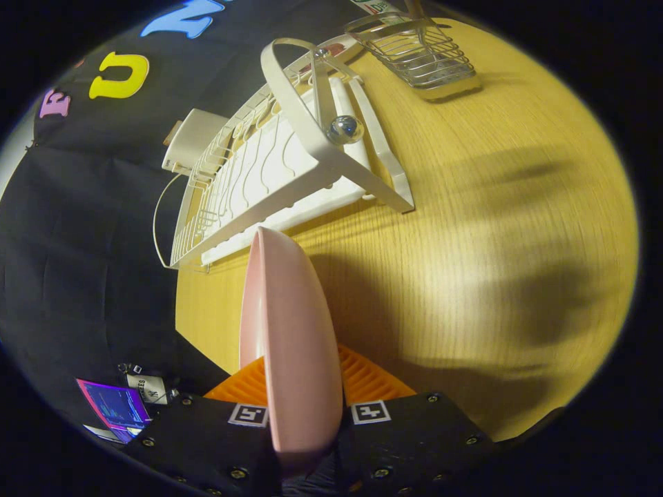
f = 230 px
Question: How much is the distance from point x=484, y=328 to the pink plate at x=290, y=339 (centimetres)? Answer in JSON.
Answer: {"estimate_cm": 9.7}

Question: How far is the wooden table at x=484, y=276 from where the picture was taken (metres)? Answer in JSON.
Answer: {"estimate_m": 0.099}

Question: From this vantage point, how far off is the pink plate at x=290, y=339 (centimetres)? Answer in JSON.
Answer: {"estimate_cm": 7.1}

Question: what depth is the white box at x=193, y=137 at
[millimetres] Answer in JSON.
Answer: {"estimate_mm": 430}

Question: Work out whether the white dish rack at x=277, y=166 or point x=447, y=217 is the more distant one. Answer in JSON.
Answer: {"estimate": "white dish rack at x=277, y=166"}

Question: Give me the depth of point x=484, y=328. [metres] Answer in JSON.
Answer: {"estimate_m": 0.090}

